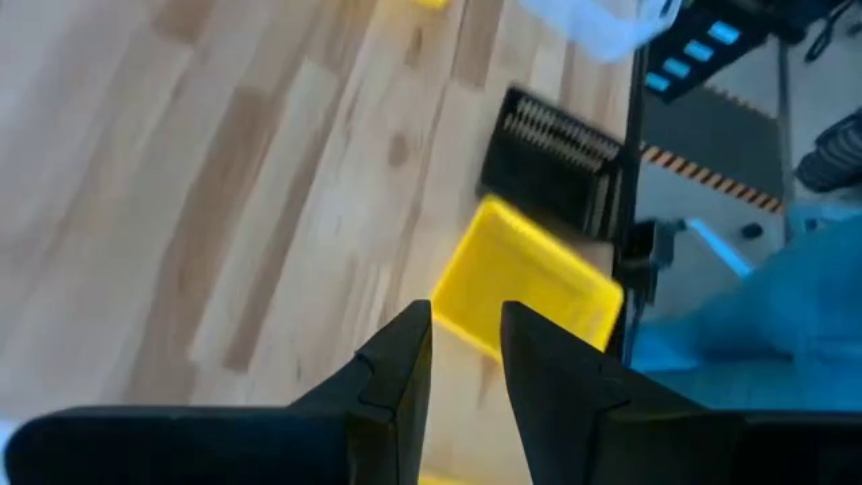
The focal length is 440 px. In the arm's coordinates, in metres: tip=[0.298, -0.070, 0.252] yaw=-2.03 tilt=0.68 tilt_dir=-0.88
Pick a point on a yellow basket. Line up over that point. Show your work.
Yellow basket: pixel (531, 291)
Where the gripper would land: (344, 352)
Error right in the picture: about 0.178 m
Error up in the picture: about 0.060 m
Picture right, in the arm's axes = (cos(yaw), sin(yaw)) = (cos(-2.03), sin(-2.03)) = (-0.443, -0.896)
Picture up, in the arm's axes = (-sin(yaw), cos(yaw)) = (0.896, -0.443)
Move = error right * picture right + error up * picture up = 0.178 * (-0.443, -0.896) + 0.060 * (0.896, -0.443) = (-0.025, -0.186) m
Goal = tip + move = (0.298, -0.070) + (-0.025, -0.186) = (0.273, -0.256) m
Length of the move = sqrt((-0.025)^2 + (-0.186)^2) = 0.188 m
Lined up to begin with (within 0.02 m)? 0.188 >= 0.02, so no
